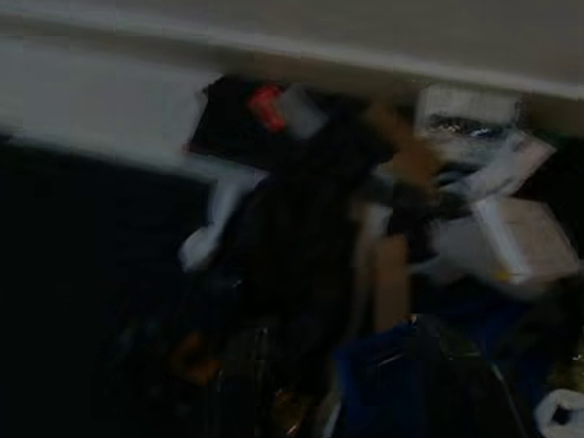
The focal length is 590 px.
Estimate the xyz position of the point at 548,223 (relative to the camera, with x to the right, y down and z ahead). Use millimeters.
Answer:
(270, 5, 609)

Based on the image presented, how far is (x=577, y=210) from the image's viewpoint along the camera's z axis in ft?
2.055

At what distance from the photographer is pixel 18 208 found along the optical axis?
2.459ft

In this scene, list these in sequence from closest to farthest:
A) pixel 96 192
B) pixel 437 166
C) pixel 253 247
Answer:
pixel 253 247, pixel 437 166, pixel 96 192

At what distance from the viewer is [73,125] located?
77.3cm

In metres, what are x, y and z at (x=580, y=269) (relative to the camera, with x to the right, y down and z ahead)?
(0.300, 0.053, 0.599)

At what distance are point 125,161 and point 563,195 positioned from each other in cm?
51.9

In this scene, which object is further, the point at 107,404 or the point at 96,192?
the point at 96,192

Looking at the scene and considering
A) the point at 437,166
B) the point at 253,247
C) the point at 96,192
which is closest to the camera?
the point at 253,247

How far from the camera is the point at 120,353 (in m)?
0.661

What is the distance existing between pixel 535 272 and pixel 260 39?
0.384 meters

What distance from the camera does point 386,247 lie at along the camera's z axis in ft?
2.114

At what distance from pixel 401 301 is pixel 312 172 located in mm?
174

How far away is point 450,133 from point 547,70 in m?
0.118

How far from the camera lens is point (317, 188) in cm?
63.4

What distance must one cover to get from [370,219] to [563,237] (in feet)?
0.671

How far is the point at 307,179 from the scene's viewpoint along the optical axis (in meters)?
0.633

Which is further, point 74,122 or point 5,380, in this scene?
point 74,122

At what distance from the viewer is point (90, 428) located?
2.121ft

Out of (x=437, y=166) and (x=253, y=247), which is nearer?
(x=253, y=247)

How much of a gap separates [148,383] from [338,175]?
311 mm

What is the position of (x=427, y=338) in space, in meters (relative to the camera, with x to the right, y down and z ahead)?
(0.026, 0.023, 0.112)

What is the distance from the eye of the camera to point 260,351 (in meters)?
0.101
